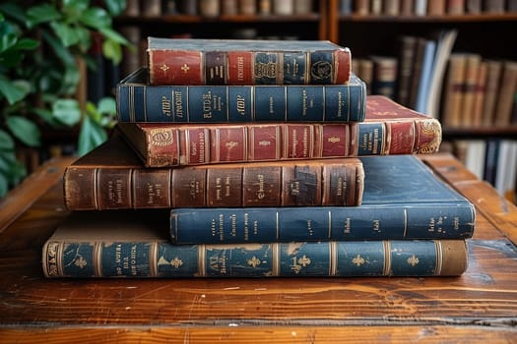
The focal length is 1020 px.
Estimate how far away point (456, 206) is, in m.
0.721
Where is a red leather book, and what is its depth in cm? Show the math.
Position in the image: (286, 140)
Opposite edges: (132, 145), (439, 131)
Apparent size = √((439 − 132)² + (145 − 131)²) = 307 px
Real size ≈ 21.9 cm
Distance from the camera = focal length × real size / apparent size = 1020 × 21.9 / 307 = 72.8 cm
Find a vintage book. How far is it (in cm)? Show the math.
Position in the image: (240, 259)
Opposite edges: (45, 245), (465, 262)
Apparent size = √((465 − 45)² + (262 − 245)²) = 420 px
Real size ≈ 29.7 cm
Distance from the camera = focal length × real size / apparent size = 1020 × 29.7 / 420 = 72.1 cm
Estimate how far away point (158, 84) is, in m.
0.712
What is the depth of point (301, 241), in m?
0.722
